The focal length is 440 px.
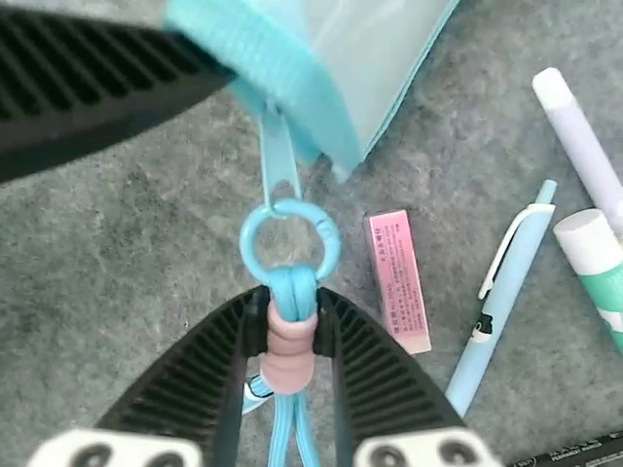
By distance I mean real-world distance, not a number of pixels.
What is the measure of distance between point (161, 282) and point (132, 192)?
4.0cm

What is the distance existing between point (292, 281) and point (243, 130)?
0.086m

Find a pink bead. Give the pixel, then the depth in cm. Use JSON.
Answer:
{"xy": [290, 355], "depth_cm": 12.9}

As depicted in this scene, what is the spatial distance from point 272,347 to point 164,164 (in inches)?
3.86

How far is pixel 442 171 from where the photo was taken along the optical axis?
7.50 inches

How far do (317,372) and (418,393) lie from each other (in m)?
0.109

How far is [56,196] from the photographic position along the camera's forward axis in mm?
183

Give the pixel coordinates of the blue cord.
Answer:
[282, 428]

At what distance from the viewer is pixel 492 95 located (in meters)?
0.189

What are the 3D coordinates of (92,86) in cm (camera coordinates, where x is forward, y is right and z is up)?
(7.9, -4.1, 2.7)

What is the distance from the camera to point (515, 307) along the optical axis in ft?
0.652

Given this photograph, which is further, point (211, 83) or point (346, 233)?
point (346, 233)

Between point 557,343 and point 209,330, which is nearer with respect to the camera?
point 209,330

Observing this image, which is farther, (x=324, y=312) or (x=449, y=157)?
(x=449, y=157)

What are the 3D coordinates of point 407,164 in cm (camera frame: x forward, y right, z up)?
(18.9, 3.7, 3.0)

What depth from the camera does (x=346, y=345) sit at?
109mm

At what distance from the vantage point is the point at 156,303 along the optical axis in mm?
188

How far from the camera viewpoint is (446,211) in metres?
0.192

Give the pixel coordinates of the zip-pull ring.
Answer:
(246, 240)

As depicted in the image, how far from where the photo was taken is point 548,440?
0.672ft
